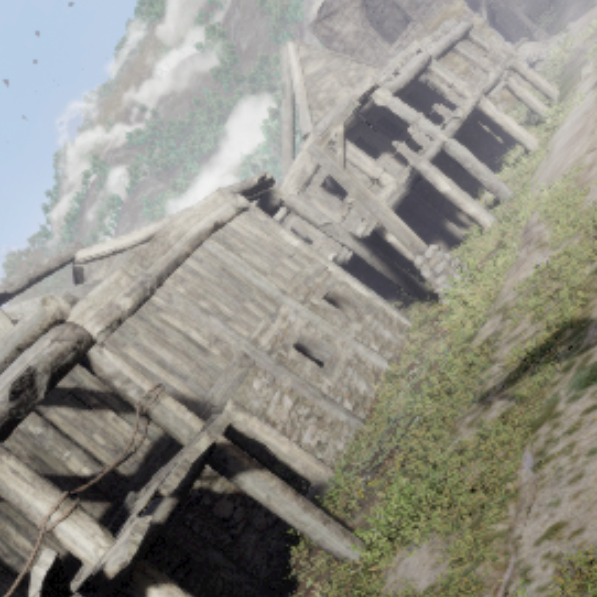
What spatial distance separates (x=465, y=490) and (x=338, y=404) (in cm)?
700

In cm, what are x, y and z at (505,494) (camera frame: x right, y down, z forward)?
(204, 198, 690)

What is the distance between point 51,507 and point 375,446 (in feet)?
21.9

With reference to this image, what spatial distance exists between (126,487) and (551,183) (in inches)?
460

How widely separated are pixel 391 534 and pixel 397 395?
19.1 feet

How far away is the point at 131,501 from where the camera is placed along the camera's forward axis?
8.71 meters

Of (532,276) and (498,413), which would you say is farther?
(532,276)

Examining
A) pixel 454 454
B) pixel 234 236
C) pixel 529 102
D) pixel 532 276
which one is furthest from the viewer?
pixel 529 102

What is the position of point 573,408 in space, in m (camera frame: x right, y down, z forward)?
(2.74, 1.17, 7.22)

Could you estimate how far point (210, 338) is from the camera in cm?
1412

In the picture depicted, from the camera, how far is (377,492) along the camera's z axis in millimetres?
10241

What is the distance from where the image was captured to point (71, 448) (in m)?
10.3

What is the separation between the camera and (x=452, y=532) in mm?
7023

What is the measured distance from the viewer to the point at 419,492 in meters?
7.95

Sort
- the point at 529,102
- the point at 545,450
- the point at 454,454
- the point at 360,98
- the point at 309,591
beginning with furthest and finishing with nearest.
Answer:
the point at 529,102 > the point at 360,98 > the point at 309,591 > the point at 454,454 > the point at 545,450

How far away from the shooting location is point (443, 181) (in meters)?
21.0

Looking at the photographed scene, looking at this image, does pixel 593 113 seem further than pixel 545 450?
Yes

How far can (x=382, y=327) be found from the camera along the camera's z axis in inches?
706

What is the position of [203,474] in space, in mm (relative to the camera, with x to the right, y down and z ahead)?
(-1602, 3006, 11434)

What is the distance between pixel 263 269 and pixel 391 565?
33.1 ft

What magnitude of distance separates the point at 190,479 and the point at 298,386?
6.17 m

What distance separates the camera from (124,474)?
10.6m

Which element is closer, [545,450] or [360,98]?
[545,450]
